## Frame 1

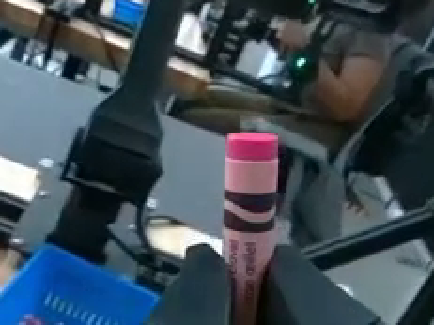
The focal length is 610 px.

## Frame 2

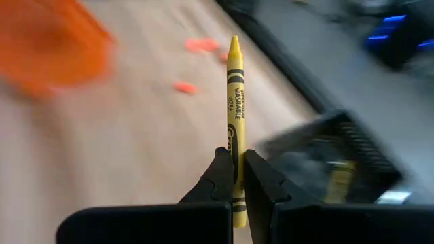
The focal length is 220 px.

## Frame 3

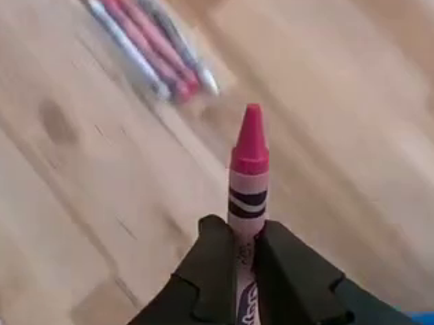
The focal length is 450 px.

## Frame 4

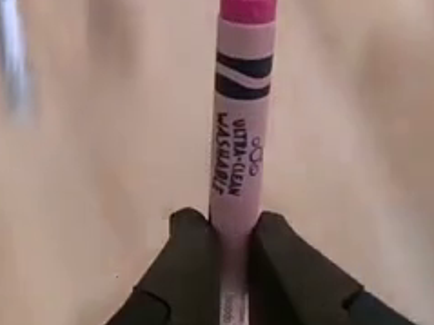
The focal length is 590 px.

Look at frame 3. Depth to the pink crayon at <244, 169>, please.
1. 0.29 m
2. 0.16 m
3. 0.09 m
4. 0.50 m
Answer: 3. 0.09 m
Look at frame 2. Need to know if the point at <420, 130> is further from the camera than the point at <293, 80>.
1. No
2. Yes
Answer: 2. Yes
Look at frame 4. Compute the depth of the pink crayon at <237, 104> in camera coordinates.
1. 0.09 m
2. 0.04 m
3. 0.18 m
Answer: 1. 0.09 m
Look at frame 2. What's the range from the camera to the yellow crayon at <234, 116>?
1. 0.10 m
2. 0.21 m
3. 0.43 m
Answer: 1. 0.10 m
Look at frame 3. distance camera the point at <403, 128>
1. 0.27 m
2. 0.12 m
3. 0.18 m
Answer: 1. 0.27 m
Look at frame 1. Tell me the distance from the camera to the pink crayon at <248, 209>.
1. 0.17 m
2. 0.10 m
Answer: 2. 0.10 m
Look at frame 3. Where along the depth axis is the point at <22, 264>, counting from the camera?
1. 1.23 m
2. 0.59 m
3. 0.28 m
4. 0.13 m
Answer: 3. 0.28 m
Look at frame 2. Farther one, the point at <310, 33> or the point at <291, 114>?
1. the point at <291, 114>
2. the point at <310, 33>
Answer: 2. the point at <310, 33>
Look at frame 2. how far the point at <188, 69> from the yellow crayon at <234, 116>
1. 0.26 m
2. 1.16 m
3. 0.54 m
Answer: 1. 0.26 m
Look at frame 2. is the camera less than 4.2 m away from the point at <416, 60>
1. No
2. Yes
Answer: 2. Yes
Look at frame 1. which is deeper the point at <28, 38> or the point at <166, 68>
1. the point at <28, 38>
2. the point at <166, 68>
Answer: 1. the point at <28, 38>
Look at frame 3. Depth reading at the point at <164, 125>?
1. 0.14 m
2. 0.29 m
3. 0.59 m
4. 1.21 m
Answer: 2. 0.29 m
